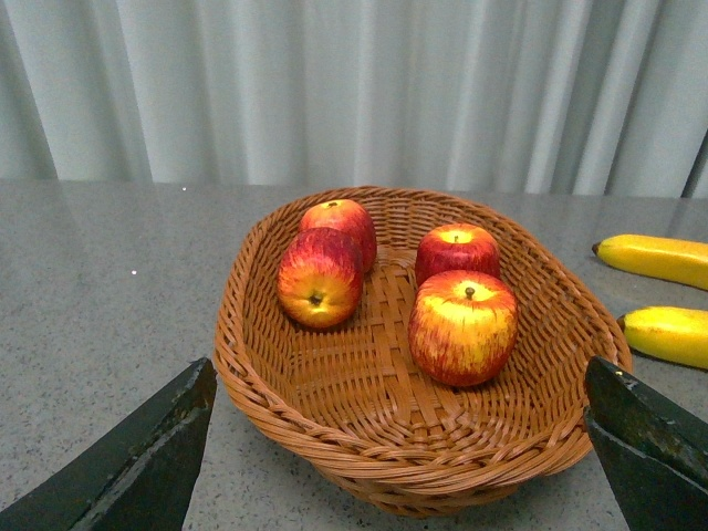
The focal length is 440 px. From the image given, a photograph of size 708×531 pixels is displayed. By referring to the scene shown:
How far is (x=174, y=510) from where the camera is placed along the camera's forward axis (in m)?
0.082

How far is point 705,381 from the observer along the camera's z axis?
1.050 ft

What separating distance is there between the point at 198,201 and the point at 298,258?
34.9 centimetres

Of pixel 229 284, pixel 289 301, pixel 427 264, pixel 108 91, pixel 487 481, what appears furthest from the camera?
pixel 108 91

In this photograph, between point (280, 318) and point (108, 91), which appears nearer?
point (280, 318)

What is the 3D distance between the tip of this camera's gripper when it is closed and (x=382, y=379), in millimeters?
194

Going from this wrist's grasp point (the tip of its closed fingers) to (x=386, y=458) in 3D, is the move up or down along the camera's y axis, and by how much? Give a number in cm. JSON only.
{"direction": "down", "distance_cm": 5.3}

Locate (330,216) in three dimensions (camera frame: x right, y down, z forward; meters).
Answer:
(-0.020, -0.047, 0.371)

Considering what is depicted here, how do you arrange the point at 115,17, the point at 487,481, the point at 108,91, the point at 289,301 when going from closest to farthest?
the point at 487,481
the point at 289,301
the point at 115,17
the point at 108,91

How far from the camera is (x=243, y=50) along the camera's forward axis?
0.582 metres

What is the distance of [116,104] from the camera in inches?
25.59

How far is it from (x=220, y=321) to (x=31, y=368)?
0.167 m

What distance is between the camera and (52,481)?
2.52 inches

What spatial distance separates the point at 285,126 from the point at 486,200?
1.022ft

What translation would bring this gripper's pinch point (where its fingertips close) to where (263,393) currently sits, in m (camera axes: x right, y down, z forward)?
(-0.050, 0.034, 0.100)

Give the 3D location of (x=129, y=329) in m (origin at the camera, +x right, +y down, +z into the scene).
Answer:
(-0.180, 0.046, 0.353)

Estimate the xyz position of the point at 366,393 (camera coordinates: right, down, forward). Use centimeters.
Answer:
(0.8, 7.6, 27.9)

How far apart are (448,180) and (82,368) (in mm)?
538

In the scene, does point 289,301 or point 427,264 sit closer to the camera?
point 289,301

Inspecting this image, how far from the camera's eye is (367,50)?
574mm

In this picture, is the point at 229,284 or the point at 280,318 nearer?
the point at 229,284

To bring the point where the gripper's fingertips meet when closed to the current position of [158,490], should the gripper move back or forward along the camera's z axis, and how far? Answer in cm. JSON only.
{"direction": "back", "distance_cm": 2.7}

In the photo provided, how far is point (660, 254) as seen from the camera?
1.420 feet

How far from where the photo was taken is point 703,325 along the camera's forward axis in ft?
1.053

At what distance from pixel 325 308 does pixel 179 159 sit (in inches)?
18.38

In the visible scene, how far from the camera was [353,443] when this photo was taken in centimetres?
17.8

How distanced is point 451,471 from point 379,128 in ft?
1.790
